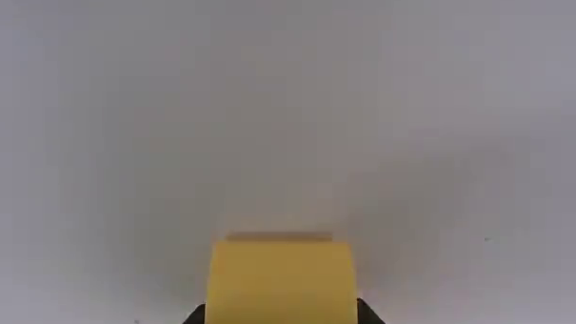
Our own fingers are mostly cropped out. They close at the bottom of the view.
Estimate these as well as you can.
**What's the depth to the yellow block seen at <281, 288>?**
About 7.8 cm.

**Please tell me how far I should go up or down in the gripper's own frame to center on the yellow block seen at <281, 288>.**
Just 1.9 cm up.

